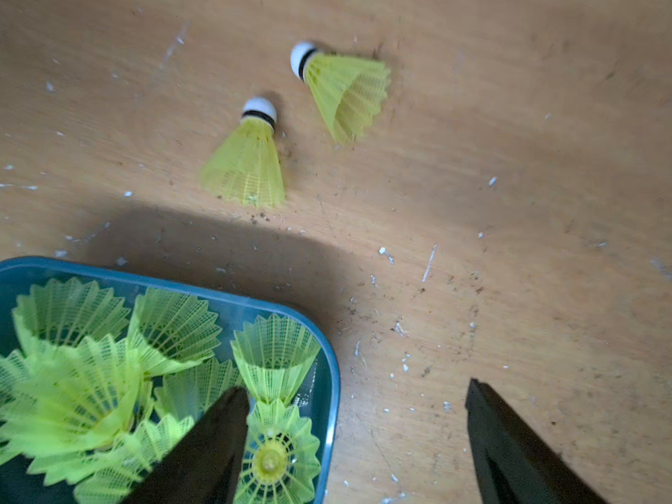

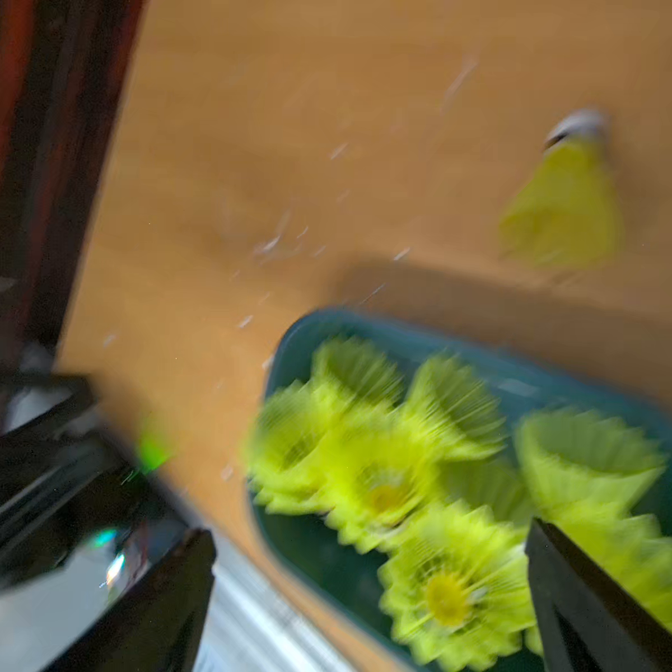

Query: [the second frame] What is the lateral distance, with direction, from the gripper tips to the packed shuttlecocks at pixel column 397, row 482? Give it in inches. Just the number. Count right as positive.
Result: 0.9
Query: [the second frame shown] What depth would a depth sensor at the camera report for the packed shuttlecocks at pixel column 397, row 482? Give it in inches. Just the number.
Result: 8.5
